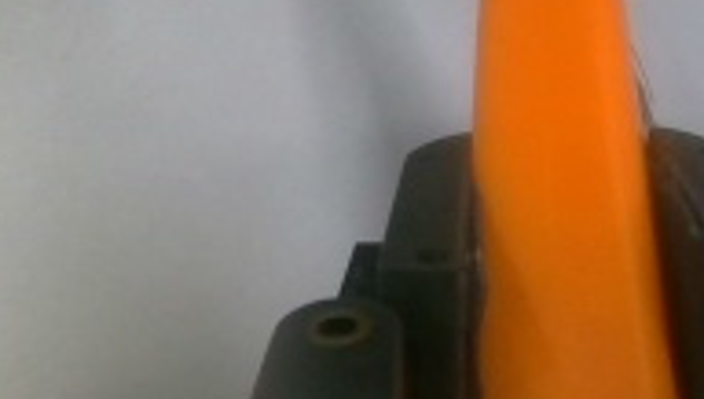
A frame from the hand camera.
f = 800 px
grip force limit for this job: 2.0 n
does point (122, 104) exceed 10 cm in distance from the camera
Yes
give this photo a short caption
gripper close-up against a plain pale background
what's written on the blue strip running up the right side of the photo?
the strip on the right is orange, not blue, and there's no writing visible on it.
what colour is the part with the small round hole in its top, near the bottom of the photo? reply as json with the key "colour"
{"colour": "black"}
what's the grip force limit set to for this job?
the grip force limit is set to 2.0 n.
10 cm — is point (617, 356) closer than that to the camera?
Yes
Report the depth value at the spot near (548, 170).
8.7 cm
